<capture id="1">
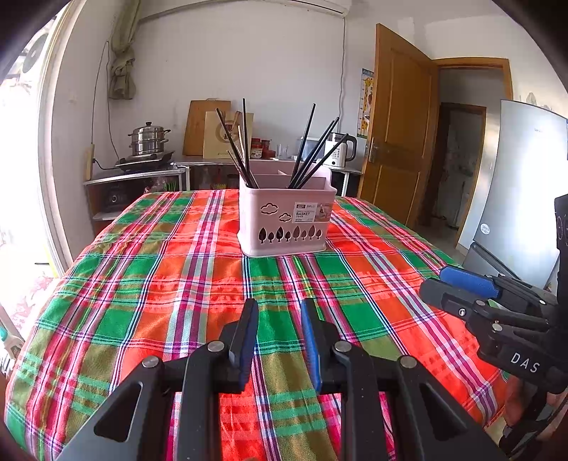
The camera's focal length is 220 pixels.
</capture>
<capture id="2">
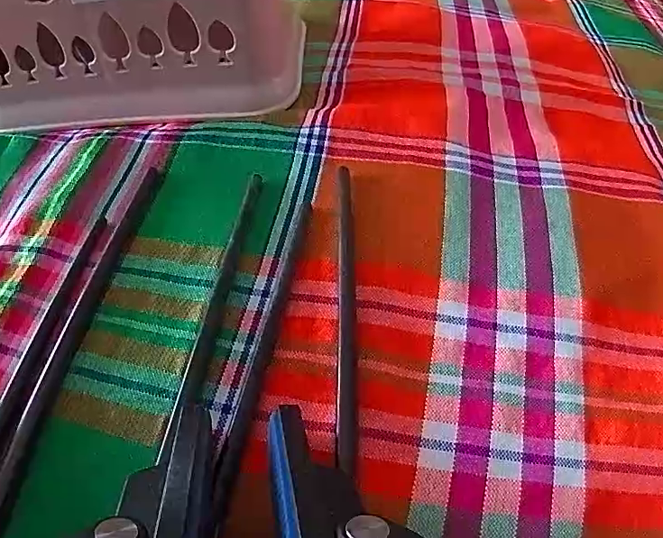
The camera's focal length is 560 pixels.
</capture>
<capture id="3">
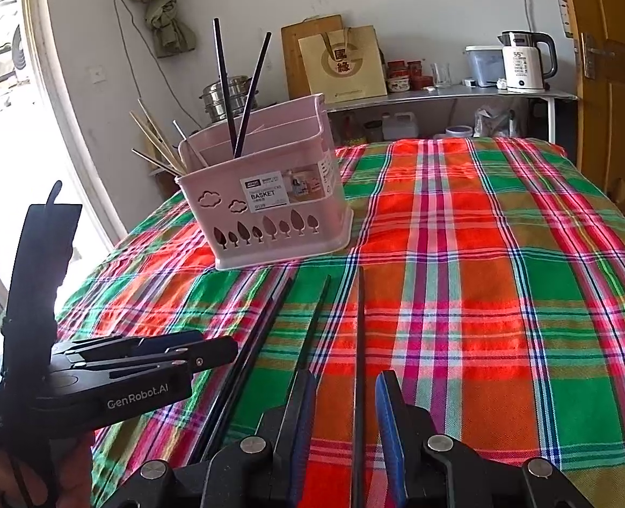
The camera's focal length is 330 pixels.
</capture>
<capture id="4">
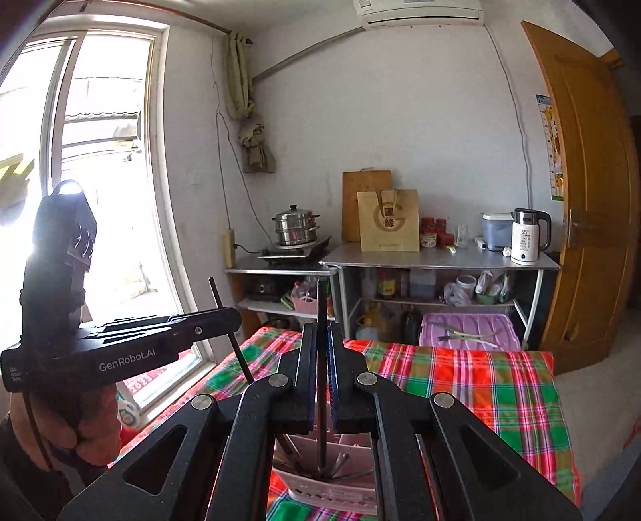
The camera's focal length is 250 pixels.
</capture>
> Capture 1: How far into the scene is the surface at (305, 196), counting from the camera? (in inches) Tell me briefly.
Somewhere near 12.6 in.
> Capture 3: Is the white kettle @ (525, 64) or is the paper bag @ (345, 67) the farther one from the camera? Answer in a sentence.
The more distant is the paper bag.
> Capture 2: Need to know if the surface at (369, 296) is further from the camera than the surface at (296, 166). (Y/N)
N
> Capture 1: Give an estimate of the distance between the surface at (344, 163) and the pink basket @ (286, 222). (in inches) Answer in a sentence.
They're about 45.9 in apart.
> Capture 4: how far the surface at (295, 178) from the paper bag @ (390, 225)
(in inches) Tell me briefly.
About 30.7 in.
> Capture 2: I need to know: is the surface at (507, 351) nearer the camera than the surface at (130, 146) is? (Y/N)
Y
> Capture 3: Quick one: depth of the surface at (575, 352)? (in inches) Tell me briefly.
Somewhere near 5.7 in.
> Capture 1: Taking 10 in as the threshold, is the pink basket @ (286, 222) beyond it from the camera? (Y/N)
Y
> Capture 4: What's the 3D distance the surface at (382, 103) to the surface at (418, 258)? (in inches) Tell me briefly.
Approximately 38.5 in.
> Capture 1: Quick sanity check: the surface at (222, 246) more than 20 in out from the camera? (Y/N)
N
